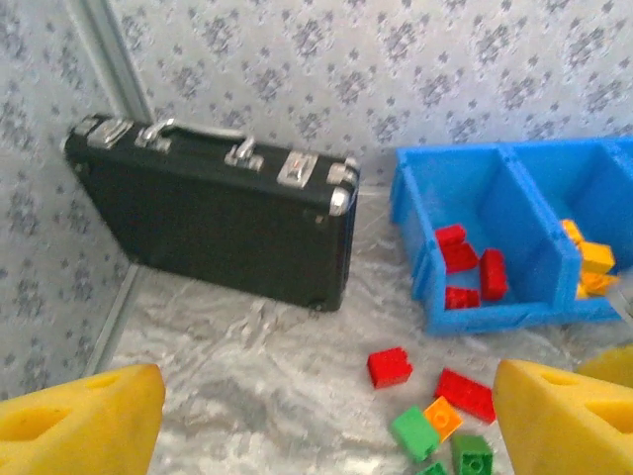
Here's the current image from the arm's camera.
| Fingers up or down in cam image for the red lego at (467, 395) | down |
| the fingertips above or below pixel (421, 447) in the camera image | above |
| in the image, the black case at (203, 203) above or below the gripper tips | above |
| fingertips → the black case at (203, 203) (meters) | 0.316 |
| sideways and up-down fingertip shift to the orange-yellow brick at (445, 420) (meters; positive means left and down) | [-0.125, +0.270] |
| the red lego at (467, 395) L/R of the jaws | right |
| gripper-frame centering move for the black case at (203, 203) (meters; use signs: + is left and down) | [+0.120, +0.061] |
